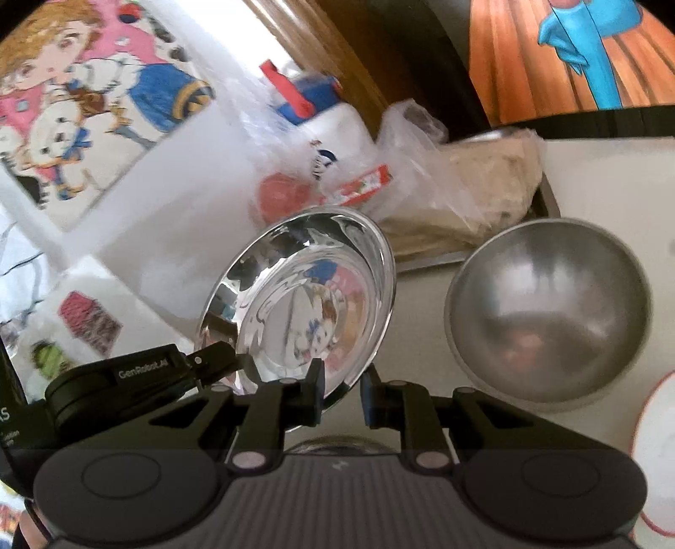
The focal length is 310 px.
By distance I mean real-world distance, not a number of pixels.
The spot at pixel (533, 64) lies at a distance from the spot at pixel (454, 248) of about 48.3 centimeters.
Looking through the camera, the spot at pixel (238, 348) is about 20.9 centimeters away.
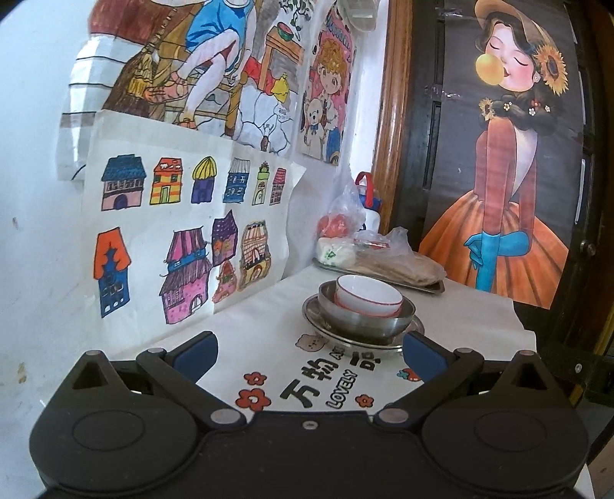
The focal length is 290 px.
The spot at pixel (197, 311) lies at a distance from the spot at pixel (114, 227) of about 17.3 centimeters.
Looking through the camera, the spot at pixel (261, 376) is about 27.8 centimeters away.
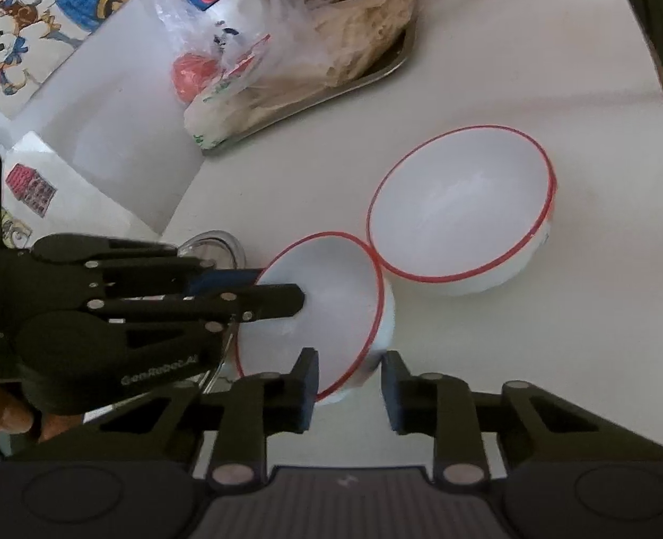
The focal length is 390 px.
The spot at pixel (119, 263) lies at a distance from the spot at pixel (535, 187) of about 20.6 centimeters.
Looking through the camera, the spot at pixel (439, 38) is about 31.0 centimeters away.
